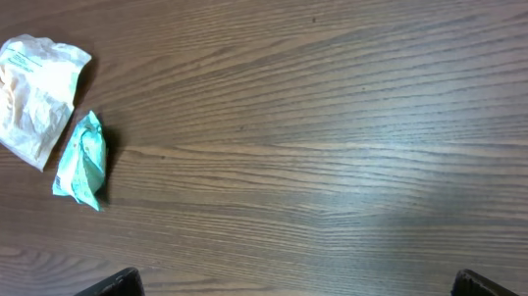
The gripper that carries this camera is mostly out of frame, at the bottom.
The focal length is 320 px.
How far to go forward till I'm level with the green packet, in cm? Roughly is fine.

30 centimetres

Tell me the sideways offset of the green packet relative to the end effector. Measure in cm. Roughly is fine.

left: 29 centimetres

